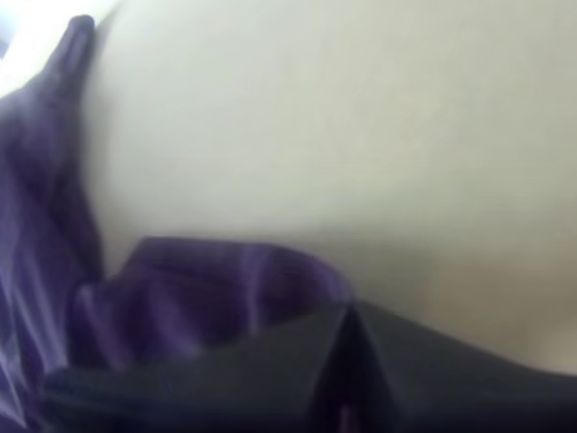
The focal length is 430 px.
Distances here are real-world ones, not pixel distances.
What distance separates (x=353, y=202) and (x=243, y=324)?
5.7 centimetres

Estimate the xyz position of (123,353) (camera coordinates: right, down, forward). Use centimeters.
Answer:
(-6.5, 5.3, 15.3)

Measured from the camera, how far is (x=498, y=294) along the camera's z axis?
11.5 cm

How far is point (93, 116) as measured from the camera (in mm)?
278

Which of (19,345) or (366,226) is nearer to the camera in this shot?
(366,226)

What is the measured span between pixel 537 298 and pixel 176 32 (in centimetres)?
24.6

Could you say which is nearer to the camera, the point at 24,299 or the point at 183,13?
the point at 24,299

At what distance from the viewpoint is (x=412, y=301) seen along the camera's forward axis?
0.423 ft

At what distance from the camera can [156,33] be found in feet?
0.87

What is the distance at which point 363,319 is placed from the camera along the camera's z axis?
0.08m

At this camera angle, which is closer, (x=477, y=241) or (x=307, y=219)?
(x=477, y=241)

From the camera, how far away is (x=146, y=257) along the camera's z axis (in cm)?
17.9

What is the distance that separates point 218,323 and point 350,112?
0.301 ft

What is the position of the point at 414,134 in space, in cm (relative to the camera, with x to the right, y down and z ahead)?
(4.3, -2.8, 14.3)

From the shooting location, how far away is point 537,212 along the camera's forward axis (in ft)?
0.37

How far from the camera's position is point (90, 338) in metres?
0.16

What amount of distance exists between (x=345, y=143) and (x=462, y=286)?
0.07 metres

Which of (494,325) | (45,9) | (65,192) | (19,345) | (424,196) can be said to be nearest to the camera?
(494,325)

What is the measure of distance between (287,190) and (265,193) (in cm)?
1.1

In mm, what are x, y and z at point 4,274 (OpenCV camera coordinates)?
(-162, 33, 204)

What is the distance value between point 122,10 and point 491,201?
1.071 feet

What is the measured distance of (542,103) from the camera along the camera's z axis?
0.393 ft

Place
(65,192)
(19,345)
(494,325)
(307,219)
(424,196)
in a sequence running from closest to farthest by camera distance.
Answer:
(494,325), (424,196), (307,219), (19,345), (65,192)
